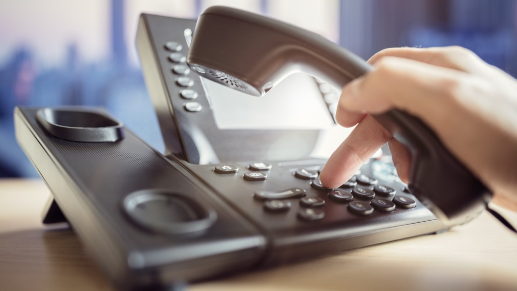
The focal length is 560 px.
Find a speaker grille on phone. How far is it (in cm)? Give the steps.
Position in the image: (226, 79)
Edge pixels: (208, 70), (247, 88)
Span in the image = sqrt((247 - 208)**2 + (88 - 70)**2) = 43 px
Actual span ~ 2.6 cm
Depth = focal length * actual span / span in the image = 560 * 2.6 / 43 = 33.9 cm
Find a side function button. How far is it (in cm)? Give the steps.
Position in the image: (279, 194)
Edge pixels: (253, 196), (304, 192)
Span in the image = sqrt((304 - 253)**2 + (196 - 192)**2) = 51 px
Actual span ~ 2.8 cm
Depth = focal length * actual span / span in the image = 560 * 2.8 / 51 = 30.7 cm
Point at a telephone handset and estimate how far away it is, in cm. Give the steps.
Position in the image: (321, 58)
Edge pixels: (201, 14), (488, 199)
Span in the image = sqrt((488 - 201)**2 + (199 - 14)**2) = 341 px
Actual span ~ 19.8 cm
Depth = focal length * actual span / span in the image = 560 * 19.8 / 341 = 32.5 cm
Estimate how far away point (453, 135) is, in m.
0.280
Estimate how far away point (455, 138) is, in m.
0.281
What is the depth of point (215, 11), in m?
0.335
